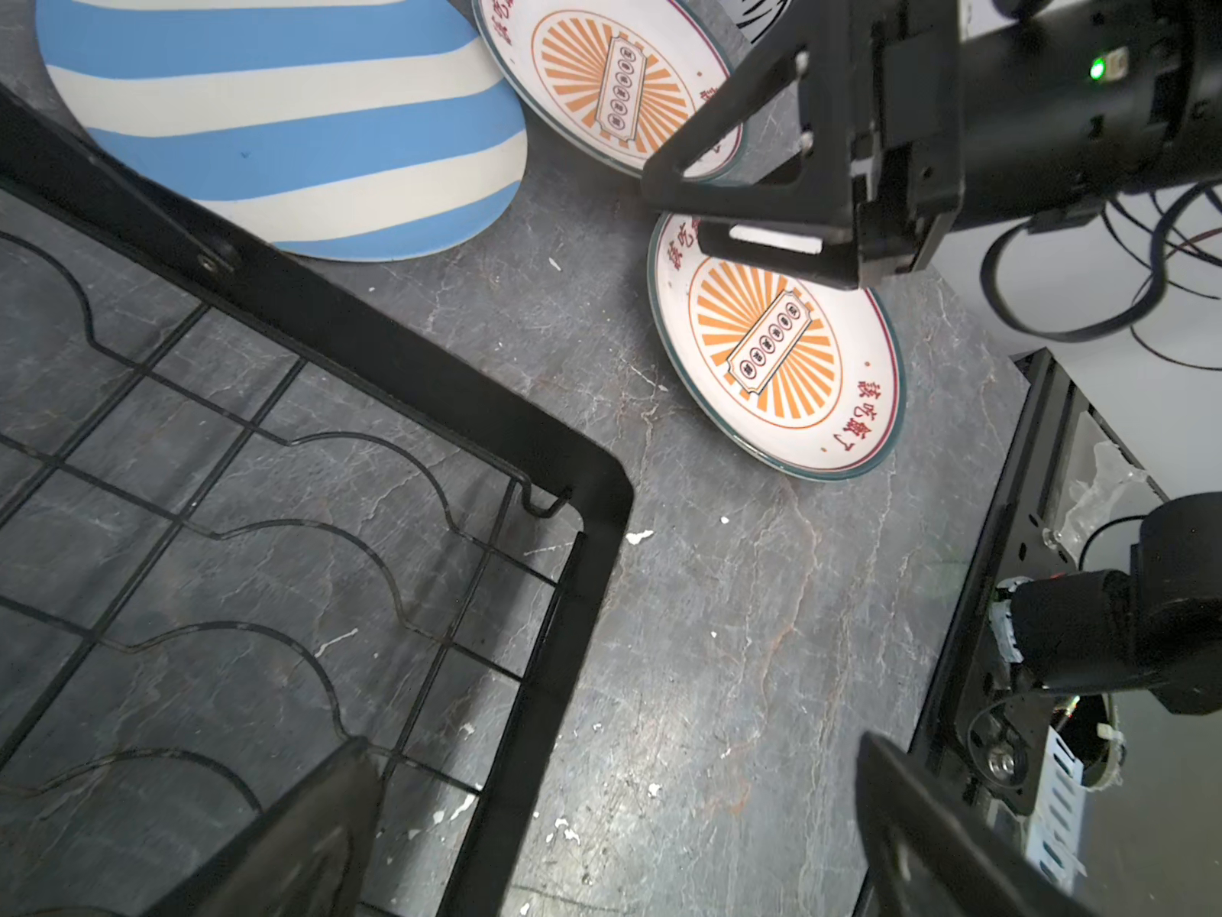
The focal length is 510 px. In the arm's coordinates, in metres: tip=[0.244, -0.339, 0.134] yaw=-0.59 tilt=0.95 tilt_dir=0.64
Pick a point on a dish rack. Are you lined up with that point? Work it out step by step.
Dish rack: at (362, 619)
Spot straight below the gripper: (487, 723)
Error right in the picture ≈ -0.050 m
Error up in the picture ≈ 0.034 m
Picture right, in the arm's axes = (cos(yaw), sin(yaw)) = (cos(-0.59), sin(-0.59)) = (0.831, -0.556)
Picture up, in the arm's axes = (-sin(yaw), cos(yaw)) = (0.556, 0.831)
Move = error right × picture right + error up × picture up = -0.050 × (0.831, -0.556) + 0.034 × (0.556, 0.831) = (-0.023, 0.056) m
Goal = tip + move = (0.244, -0.339) + (-0.023, 0.056) = (0.221, -0.283) m
Length of the move = √((-0.023)² + 0.056²) = 0.061 m
Lined up (within 0.02 m)? 0.061 ≥ 0.02, so no
